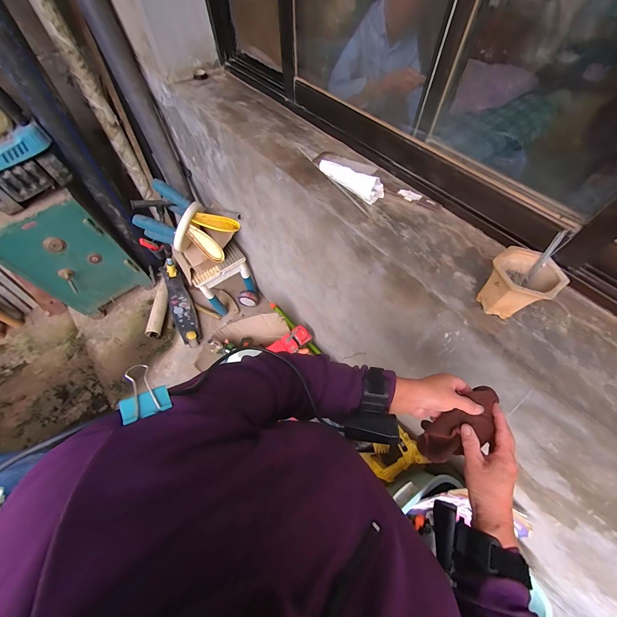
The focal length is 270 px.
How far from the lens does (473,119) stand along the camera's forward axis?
184.4 centimetres

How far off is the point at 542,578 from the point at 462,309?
2.900 feet

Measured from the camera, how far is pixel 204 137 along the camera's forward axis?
3.318 feet

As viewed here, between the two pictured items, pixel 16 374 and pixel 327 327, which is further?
pixel 16 374

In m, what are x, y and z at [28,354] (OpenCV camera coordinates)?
(-1.640, 0.273, 1.606)

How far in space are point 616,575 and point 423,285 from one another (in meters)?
0.674

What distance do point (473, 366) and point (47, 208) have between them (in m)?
1.624

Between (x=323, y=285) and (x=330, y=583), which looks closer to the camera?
(x=330, y=583)

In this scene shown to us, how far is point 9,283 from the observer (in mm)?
1546

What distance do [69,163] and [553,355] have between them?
1749 mm

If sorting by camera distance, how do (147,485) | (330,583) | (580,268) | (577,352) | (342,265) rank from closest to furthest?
(147,485)
(330,583)
(577,352)
(580,268)
(342,265)

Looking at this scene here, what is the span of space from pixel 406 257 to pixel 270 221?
55.5cm

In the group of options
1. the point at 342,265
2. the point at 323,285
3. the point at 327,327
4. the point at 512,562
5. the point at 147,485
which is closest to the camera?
the point at 147,485

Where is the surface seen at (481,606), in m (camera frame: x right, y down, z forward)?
(0.183, 0.314, 0.289)

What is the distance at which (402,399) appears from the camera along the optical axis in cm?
38.4

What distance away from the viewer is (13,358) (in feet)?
5.183

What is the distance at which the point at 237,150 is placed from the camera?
844 mm

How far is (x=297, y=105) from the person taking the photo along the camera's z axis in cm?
82.1

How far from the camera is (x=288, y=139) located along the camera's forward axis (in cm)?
78.5

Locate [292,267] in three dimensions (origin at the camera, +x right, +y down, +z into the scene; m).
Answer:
(-0.060, -0.150, 1.013)

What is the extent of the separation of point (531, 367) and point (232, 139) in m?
0.927

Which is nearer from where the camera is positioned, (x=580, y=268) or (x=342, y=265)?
(x=580, y=268)

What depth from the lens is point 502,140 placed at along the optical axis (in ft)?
5.685
